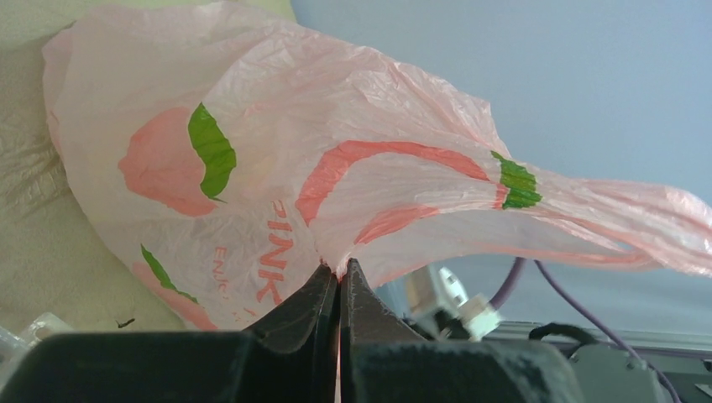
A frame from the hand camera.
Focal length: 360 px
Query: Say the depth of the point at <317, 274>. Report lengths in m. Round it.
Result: Approx. 0.12 m.
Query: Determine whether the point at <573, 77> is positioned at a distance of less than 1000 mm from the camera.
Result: Yes.
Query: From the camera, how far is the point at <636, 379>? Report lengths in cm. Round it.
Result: Approx. 22 cm.
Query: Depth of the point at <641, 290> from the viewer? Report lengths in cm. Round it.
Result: Approx. 65 cm.
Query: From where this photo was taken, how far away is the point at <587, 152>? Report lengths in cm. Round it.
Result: Approx. 55 cm.
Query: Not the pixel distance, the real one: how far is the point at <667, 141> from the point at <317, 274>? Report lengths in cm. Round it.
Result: Approx. 62 cm.
